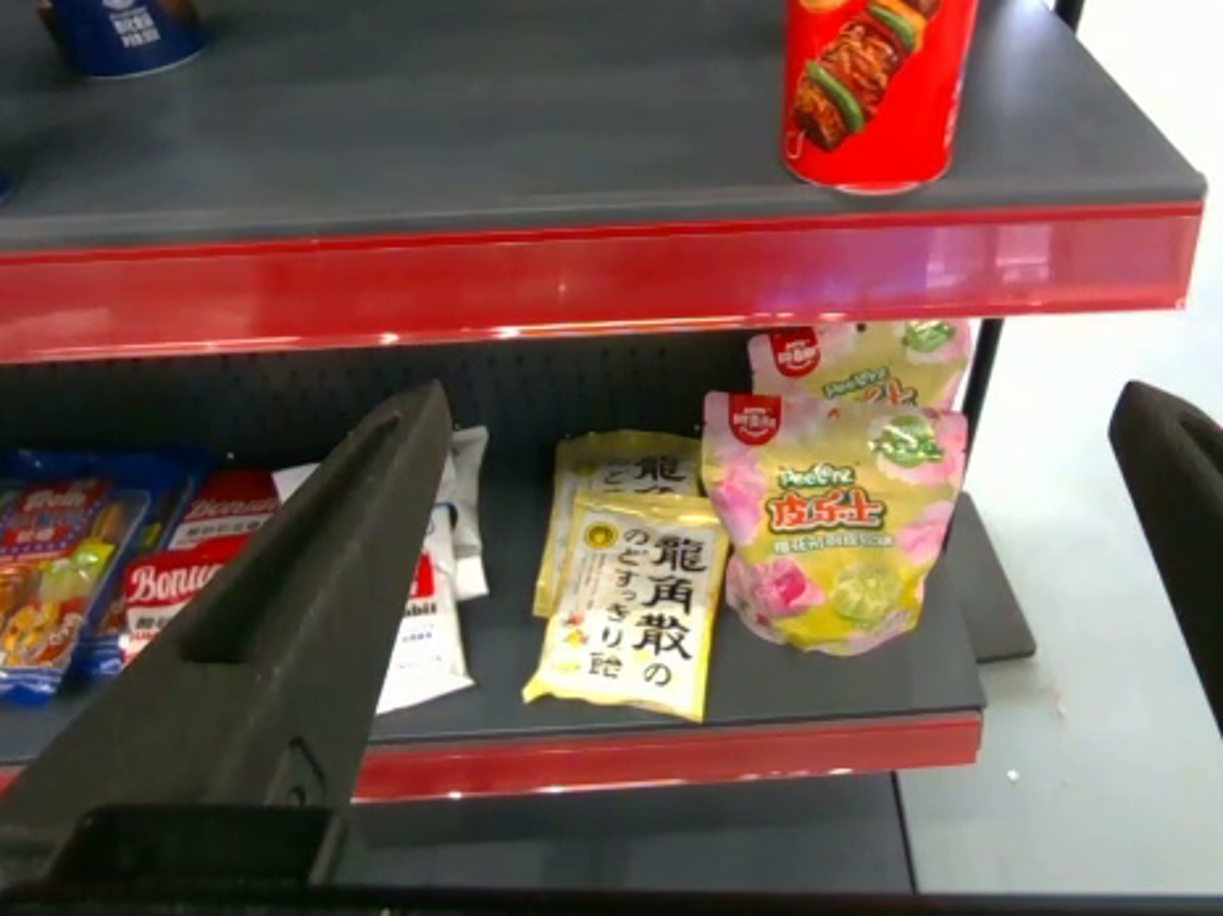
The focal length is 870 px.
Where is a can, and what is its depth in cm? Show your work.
Pixel: (879, 32)
Edges: (785, 81), (961, 81)
Size in the image = 961 − 785 = 176 px
Physical size ≈ 6.0 cm
Distance = focal length × physical size / size in the image = 870 × 6.0 / 176 = 29.7 cm
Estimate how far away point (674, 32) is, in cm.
44.5
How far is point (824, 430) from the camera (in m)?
0.58
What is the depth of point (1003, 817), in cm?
111.6
